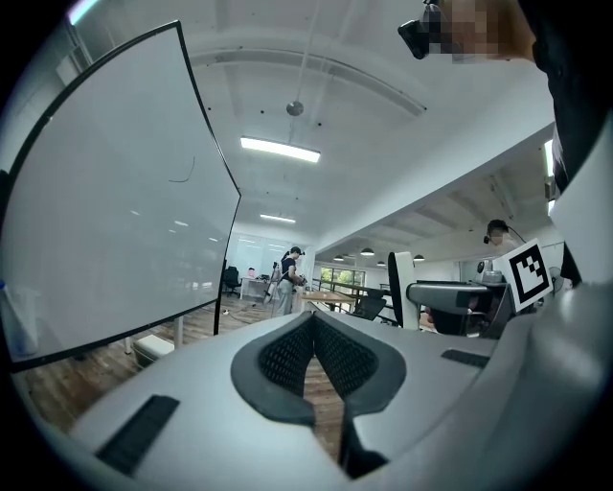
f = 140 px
> From this vantage point, how far off is point <270, 142> in m? A rough figure will do.
1.8 metres
> depth check: point <261, 123> vs point <310, 220>, which is farther
point <310, 220>
> What's the camera depth reading for point <438, 271> in m? A rough figure will do.
4.8 metres
> How far do you reckon point <438, 271> is from point <212, 327> in m? A rough figure will do.
7.7 metres
